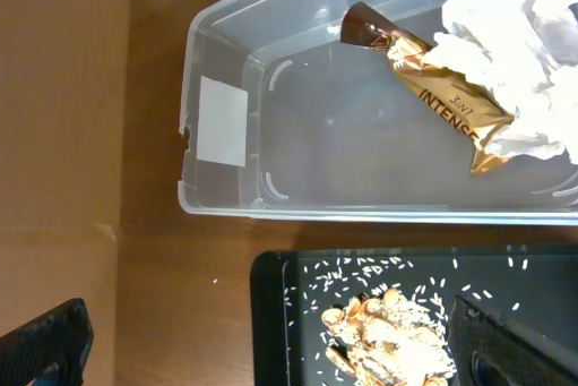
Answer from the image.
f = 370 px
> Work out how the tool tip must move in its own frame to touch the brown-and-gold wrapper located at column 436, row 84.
Right by 0.120 m / up by 0.022 m / forward by 0.203 m
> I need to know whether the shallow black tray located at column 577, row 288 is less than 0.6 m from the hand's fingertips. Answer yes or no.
Yes
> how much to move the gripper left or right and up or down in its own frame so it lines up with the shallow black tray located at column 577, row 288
Right by 0.194 m / down by 0.087 m
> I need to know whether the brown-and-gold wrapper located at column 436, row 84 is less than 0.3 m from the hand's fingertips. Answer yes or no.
Yes
